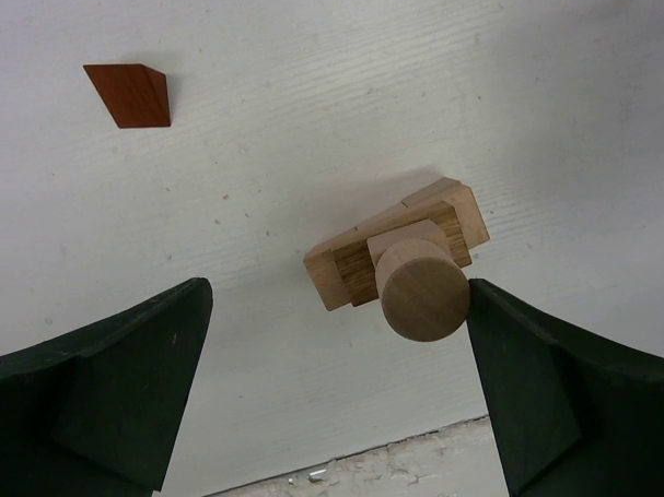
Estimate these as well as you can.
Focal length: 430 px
Question: Trimming the image from the bottom edge upward, which of the small dark reddish-brown wooden block at pixel <132, 90> or the round wooden cylinder at pixel <421, 284> stays visible longer?
Answer: the small dark reddish-brown wooden block

Question: A horizontal scan of the image sees the round wooden cylinder at pixel <421, 284> before the small dark reddish-brown wooden block at pixel <132, 90>. At which edge, right or left, does the scan finish?
Answer: left

Question: To widen the gap between the round wooden cylinder at pixel <421, 284> and the small dark reddish-brown wooden block at pixel <132, 90> by nudging only the small dark reddish-brown wooden block at pixel <132, 90>, which side of the small dark reddish-brown wooden block at pixel <132, 90> do you touch, left or right, in the camera's view?
Answer: right

